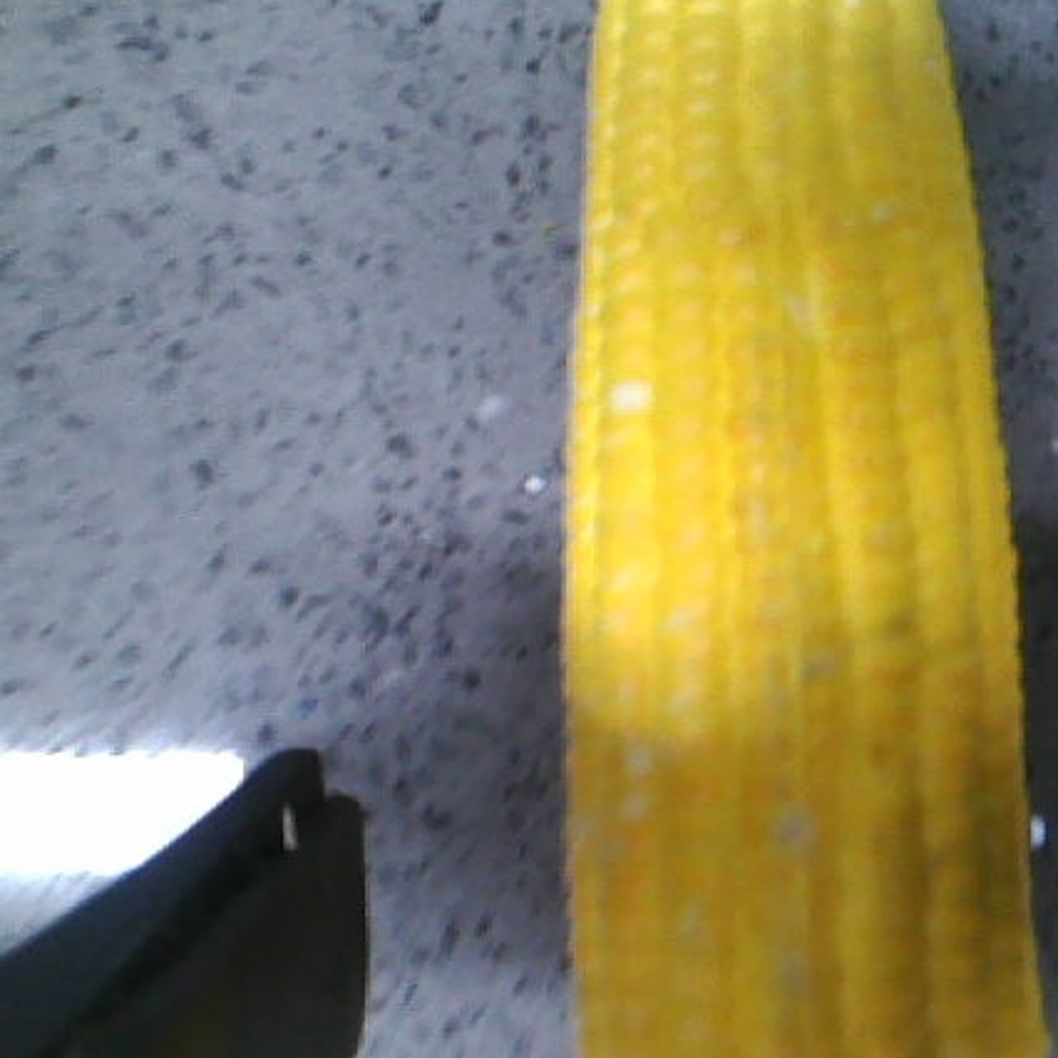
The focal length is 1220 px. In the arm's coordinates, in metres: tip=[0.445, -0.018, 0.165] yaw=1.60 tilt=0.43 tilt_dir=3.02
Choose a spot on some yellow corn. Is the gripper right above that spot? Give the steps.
Yellow corn: pixel (798, 798)
Spot straight below the gripper: (719, 830)
Gap right in the picture ≈ 0.007 m
Gap up in the picture ≈ 0.003 m
Picture right, in the arm's axes = (cos(yaw), sin(yaw)) = (cos(1.60), sin(1.60)) = (-0.029, 1.000)
Picture up, in the arm's axes = (-sin(yaw), cos(yaw)) = (-1.000, -0.029)
Move = gap right × picture right + gap up × picture up = 0.007 × (-0.029, 1.000) + 0.003 × (-1.000, -0.029) = (-0.003, 0.007) m
Target = tip + move = (0.445, -0.018) + (-0.003, 0.007) = (0.442, -0.011) m
Length of the move = √((-0.003)² + 0.007²) = 0.008 m
Lined up (within 0.02 m)? 0.008 < 0.02, so yes
